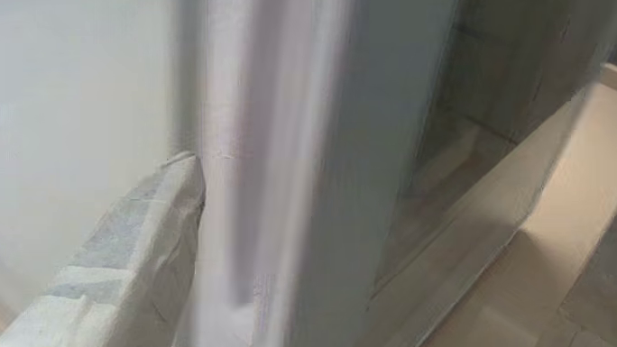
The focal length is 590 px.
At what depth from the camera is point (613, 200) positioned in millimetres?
618

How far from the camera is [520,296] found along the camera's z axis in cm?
48.1

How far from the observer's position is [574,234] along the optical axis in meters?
0.560

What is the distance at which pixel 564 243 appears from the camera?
1.797 ft

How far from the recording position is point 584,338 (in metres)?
1.740

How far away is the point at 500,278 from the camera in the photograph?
0.493m

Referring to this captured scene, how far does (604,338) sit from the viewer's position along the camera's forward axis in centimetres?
175.3
